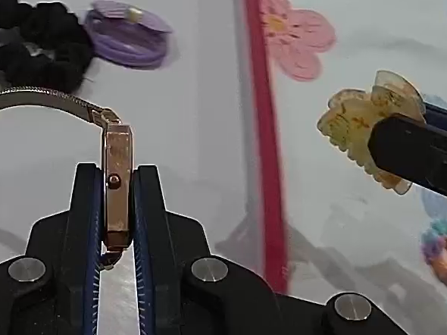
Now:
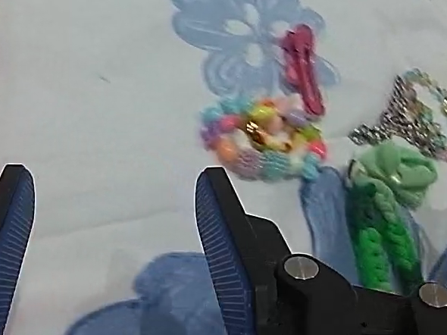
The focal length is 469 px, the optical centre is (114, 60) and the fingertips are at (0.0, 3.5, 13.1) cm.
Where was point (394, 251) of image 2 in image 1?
out of view
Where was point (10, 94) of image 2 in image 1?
[302, 212]
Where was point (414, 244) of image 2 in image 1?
out of view
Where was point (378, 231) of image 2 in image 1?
out of view
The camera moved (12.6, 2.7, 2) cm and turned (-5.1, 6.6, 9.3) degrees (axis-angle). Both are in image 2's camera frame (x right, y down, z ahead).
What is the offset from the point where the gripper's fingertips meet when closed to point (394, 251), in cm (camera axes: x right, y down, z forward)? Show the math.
In image 1: out of view, so can't triangulate
Estimated depth ≈ 18.7 cm
Right of the camera ≈ 13.9 cm
Down from the camera ≈ 9.4 cm
From the fingertips = (right, down, depth) − fingertips = (13.9, 9.4, 18.7) − (0.0, 3.5, 13.1) = (13.9, 5.9, 5.6) cm
Is that point where the fingertips would close? no
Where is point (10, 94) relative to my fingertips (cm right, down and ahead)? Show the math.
In image 1: (302, 212)
Lens distortion: too large to triangulate
Estimated depth ≈ 21.1 cm
Right of the camera = (x − centre x) × depth ÷ focal length = (10 − 114) × 21.1 ÷ 469 = -4.7 cm
Down from the camera = (y − centre y) × depth ÷ focal length = (94 − 60) × 21.1 ÷ 469 = 1.5 cm
From the fingertips = (right, down, depth) − fingertips = (-4.7, 1.5, 21.1) − (0.0, 3.5, 13.1) = (-4.7, -2.0, 8.0) cm
Is that point where the fingertips would close? no
